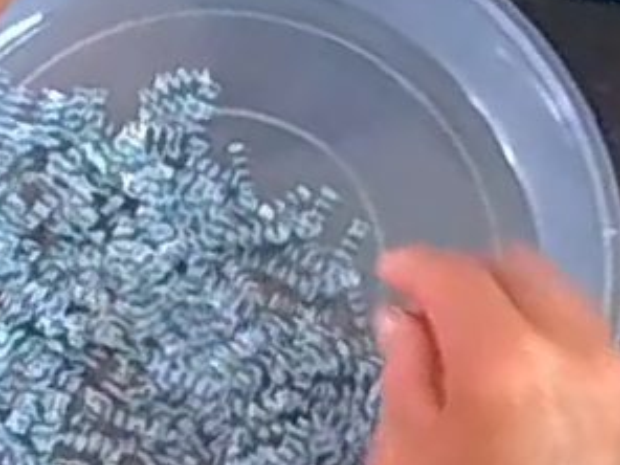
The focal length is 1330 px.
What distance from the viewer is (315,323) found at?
16.60 inches

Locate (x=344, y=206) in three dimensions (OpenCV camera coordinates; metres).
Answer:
(0.011, -0.009, 0.439)

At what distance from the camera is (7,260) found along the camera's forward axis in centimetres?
41.8

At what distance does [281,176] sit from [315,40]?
0.063m

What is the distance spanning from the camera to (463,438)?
0.326 metres

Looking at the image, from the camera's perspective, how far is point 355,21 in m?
0.461

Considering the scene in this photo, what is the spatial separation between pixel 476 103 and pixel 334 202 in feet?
0.191

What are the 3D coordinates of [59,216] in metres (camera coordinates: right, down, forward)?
(-0.081, -0.005, 0.424)

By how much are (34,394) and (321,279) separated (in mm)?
97

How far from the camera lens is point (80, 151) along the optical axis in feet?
1.420

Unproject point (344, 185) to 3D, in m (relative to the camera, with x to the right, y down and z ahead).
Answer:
(0.011, -0.015, 0.441)

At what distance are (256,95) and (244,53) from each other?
16 mm

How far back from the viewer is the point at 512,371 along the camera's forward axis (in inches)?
12.74

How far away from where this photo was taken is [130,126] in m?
0.438

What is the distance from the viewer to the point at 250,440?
406 millimetres

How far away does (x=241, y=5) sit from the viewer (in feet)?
1.536
